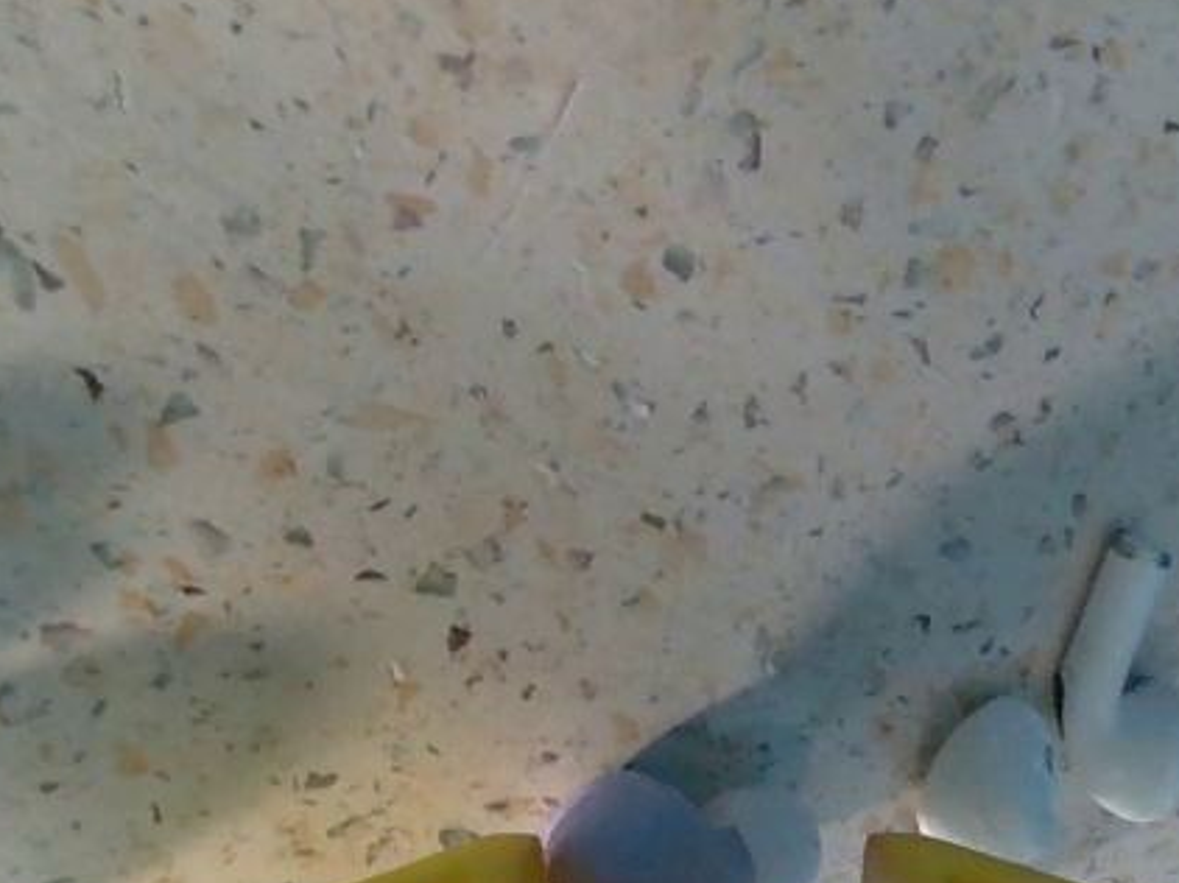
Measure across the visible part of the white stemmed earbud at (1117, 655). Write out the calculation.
Actual size ≈ 2.9 cm
Edge pixels: (1101, 567), (1147, 820)
Apparent size = √((1147 - 1101)² + (820 - 567)²) = 257 px
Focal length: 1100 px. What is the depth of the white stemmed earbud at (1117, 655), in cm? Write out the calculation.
Depth = focal length · actual size / apparent size = 1100 · 2.9 / 257 = 12.4 cm
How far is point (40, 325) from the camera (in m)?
0.07
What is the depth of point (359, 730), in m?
0.09
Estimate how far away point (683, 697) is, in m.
0.10
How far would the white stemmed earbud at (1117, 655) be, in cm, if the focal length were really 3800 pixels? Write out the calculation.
Depth = focal length · actual size / apparent size = 3800 · 2.9 / 257 = 42.9 cm
